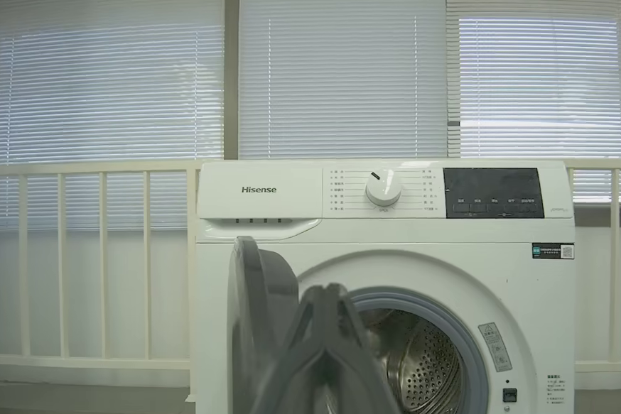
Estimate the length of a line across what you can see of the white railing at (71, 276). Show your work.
Real span ≈ 73.6 cm
Endpoints: (67, 163), (75, 367)
Span in the image = √((75 - 67)² + (367 - 163)²) = 204 px
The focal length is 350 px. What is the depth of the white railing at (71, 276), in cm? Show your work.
Depth = focal length × real span / span in the image = 350 × 73.6 / 204 = 126.3 cm
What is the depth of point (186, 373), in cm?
134.6
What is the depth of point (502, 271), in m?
0.512
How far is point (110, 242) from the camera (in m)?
1.277
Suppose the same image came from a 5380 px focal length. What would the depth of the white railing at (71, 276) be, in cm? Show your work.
Depth = focal length × real span / span in the image = 5380 × 73.6 / 204 = 1941.0 cm
